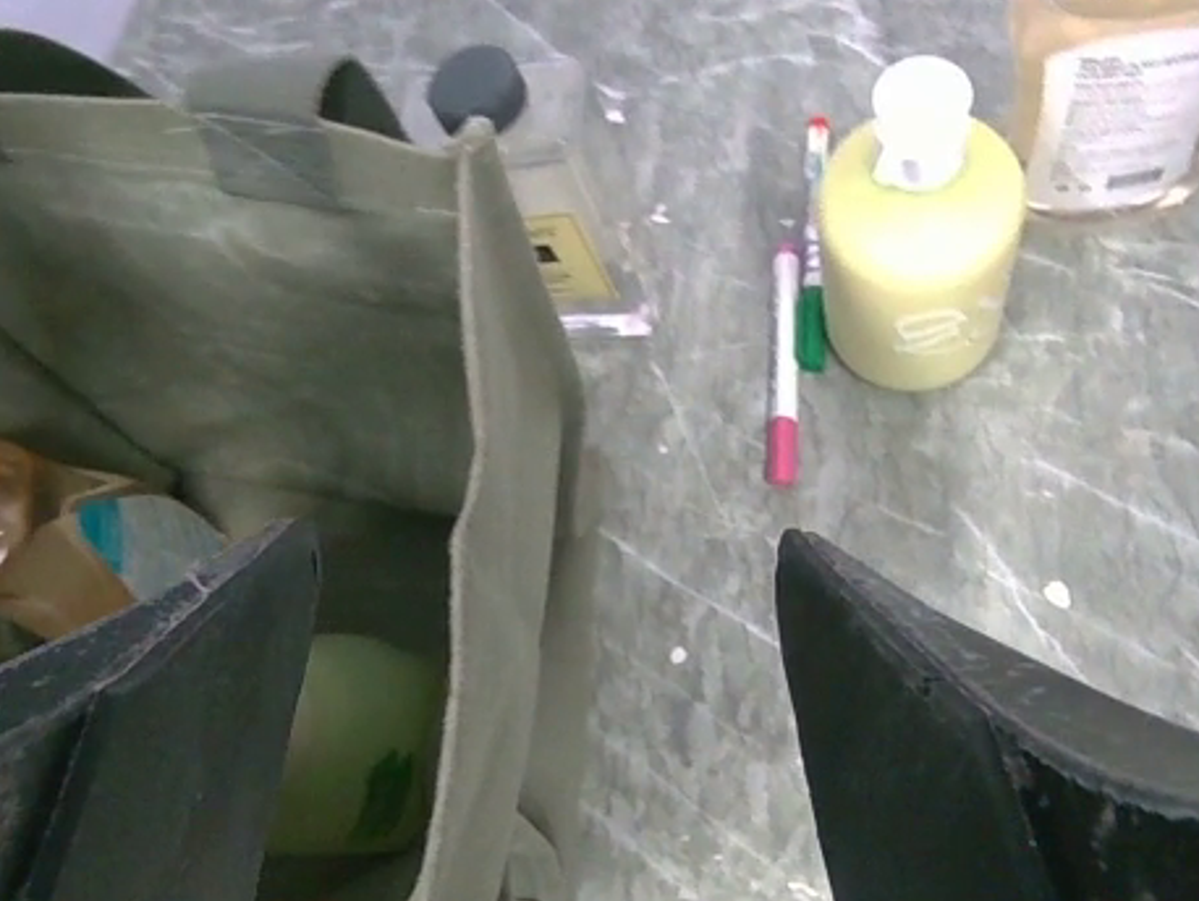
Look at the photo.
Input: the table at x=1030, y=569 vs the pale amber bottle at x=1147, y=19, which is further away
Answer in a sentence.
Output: Out of the table at x=1030, y=569 and the pale amber bottle at x=1147, y=19, the one further from the camera is the table.
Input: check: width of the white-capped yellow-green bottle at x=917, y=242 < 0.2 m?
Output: Yes
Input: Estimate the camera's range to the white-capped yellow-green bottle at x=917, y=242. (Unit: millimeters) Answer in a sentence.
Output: The estimated depth of the white-capped yellow-green bottle at x=917, y=242 from the camera is 368 mm.
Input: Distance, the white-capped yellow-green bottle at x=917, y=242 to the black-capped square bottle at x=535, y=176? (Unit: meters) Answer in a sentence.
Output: Measured in 3D, the distance from the white-capped yellow-green bottle at x=917, y=242 to the black-capped square bottle at x=535, y=176 is 0.144 m.
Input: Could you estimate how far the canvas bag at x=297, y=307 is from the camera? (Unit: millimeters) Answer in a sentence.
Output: The distance from the camera to the canvas bag at x=297, y=307 is 357 mm.
